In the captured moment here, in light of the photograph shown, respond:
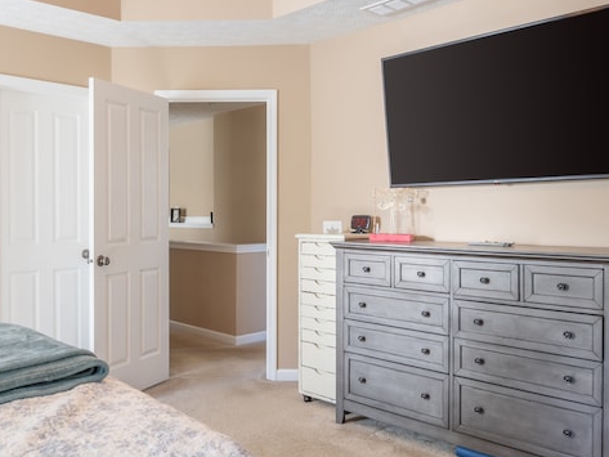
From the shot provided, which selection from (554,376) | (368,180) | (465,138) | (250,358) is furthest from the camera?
(250,358)

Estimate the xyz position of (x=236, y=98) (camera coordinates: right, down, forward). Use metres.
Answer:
(-0.51, -0.97, 4.20)

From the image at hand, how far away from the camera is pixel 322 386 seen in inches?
142

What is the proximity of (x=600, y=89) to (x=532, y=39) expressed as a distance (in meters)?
0.42

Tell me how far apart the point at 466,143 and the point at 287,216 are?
1506mm

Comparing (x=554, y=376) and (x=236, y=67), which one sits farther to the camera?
(x=236, y=67)

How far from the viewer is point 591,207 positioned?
2.89 m

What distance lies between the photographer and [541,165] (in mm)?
2955

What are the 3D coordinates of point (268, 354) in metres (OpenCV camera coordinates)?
(-0.27, 0.95, 4.25)

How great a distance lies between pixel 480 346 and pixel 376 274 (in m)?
0.69

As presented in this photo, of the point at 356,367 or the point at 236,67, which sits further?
the point at 236,67

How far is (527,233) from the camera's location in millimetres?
3118

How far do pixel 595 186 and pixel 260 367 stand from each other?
2.81m

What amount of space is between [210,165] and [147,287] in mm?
2835

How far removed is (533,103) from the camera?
2.94 metres

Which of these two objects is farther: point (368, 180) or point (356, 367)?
point (368, 180)

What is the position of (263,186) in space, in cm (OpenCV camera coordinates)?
(-44, -45, 595)

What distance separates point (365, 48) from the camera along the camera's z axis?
3886 millimetres

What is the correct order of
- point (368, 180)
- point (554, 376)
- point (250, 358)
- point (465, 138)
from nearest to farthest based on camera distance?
1. point (554, 376)
2. point (465, 138)
3. point (368, 180)
4. point (250, 358)

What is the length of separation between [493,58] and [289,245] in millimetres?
1933

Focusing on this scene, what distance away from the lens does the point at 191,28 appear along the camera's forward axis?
3.80 meters

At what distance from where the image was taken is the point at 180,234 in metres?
6.97

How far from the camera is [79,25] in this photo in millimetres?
3692
